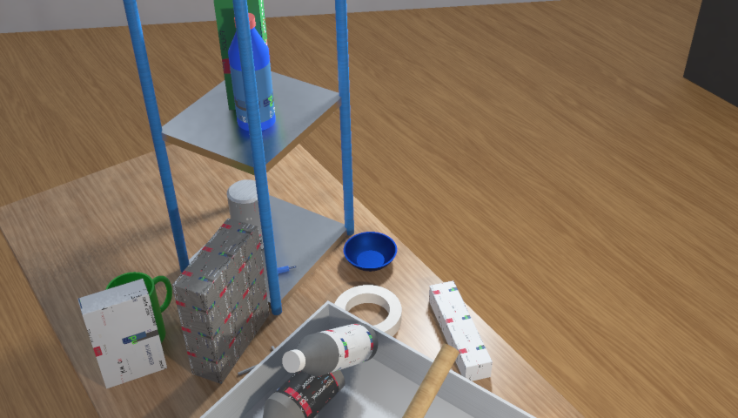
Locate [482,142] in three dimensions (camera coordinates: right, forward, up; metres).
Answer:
(0.401, 3.097, 0.235)

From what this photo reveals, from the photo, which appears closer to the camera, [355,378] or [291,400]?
[291,400]

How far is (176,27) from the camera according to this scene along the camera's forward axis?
376.8cm

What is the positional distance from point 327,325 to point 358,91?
2018mm

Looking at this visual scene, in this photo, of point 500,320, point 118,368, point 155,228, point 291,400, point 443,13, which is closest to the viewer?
point 291,400

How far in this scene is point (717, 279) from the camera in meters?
2.560

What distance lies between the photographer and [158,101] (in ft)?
10.919

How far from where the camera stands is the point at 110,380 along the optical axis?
137.8 centimetres

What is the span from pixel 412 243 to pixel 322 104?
4.287 ft

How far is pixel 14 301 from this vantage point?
8.317 feet

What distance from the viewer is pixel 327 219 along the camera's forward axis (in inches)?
65.65

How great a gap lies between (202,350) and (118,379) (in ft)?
0.494

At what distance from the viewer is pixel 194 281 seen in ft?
4.197

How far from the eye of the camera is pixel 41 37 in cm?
371.6

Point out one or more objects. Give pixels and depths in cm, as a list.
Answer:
- box (222, 300): 131.7 cm

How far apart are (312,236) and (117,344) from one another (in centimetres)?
43.2

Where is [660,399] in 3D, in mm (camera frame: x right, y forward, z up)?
(745, 2238, -485)

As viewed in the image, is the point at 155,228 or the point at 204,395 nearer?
the point at 204,395
